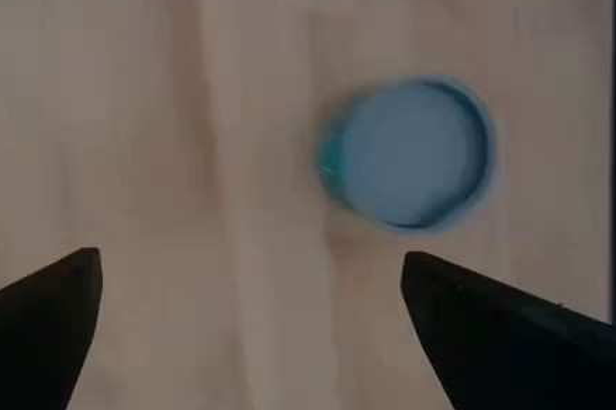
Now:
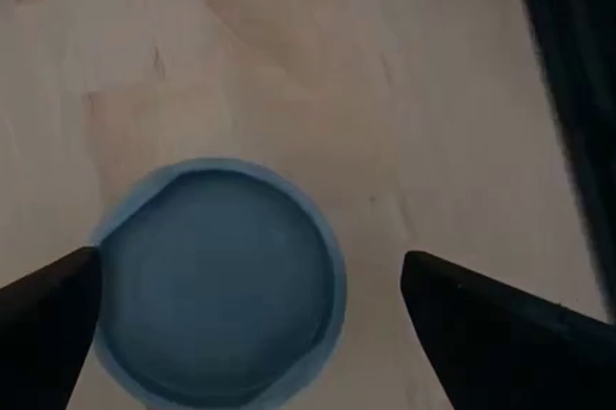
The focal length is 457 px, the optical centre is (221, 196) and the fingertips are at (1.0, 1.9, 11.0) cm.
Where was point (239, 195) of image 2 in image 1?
[431, 99]
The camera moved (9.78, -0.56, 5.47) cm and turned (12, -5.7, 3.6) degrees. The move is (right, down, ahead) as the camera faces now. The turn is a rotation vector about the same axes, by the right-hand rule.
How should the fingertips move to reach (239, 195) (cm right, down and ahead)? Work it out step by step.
Same point in image 1: (431, 99)
Lens distortion: small
Without the rotation = (431, 99) rotated by (-12, 5.7, -3.6) degrees = (479, 179)
Shift in x = 479 - 239 = 240 px
Pixels from centre = 479 - 221 = 258 px
Depth = (focal length · move right - pixels from centre · move ahead) / shift = (457 · 9.78 - 258 · 5.47) / 240 = (4469.46 - 1411.26) / 240 = 3058.2 / 240 = 12.7 cm
Right of the camera = (x - centre x) · depth / focal length = (239 - 221) · 12.7 / 457 = 0.5 cm
Down from the camera = (y - centre y) · depth / focal length = (195 - 196) · 12.7 / 457 = 0.0 cm
From the fingertips = (right, down, depth) - fingertips = (0.5, 0.0, 12.7) - (1.0, 1.9, 11.0) = (-0.5, -1.9, 1.7) cm
Would the fingertips close on that exact spot? no
